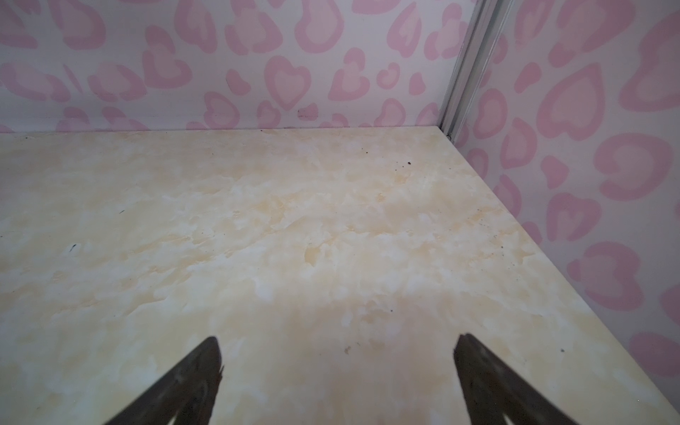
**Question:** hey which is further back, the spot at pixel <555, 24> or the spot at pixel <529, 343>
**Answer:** spot at pixel <555, 24>

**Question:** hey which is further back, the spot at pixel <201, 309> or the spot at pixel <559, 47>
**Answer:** spot at pixel <559, 47>

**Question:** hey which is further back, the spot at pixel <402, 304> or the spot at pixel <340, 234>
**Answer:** spot at pixel <340, 234>

